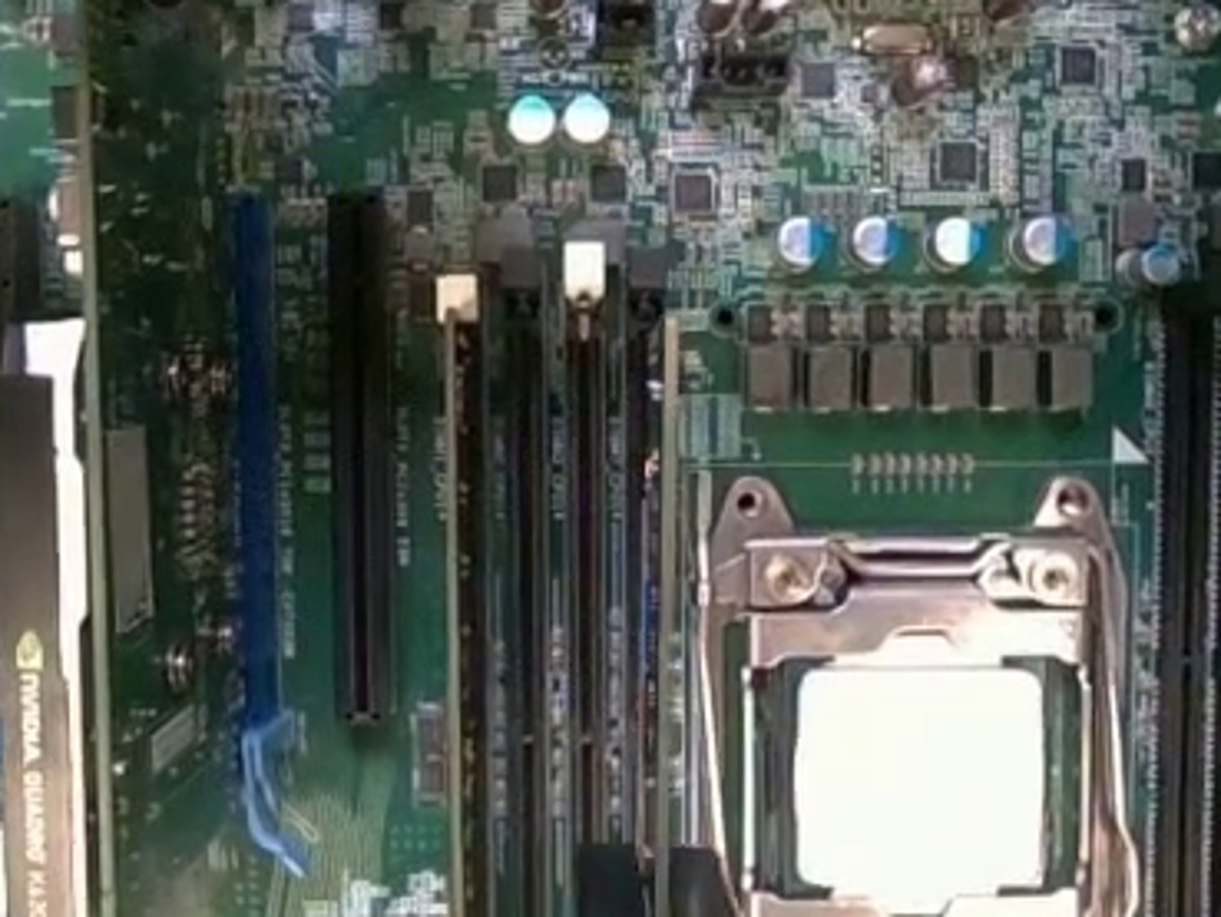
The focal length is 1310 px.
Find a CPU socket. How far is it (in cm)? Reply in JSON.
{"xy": [908, 756], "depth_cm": 22.4}
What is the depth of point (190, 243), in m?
0.191
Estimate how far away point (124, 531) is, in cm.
16.5
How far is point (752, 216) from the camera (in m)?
0.226
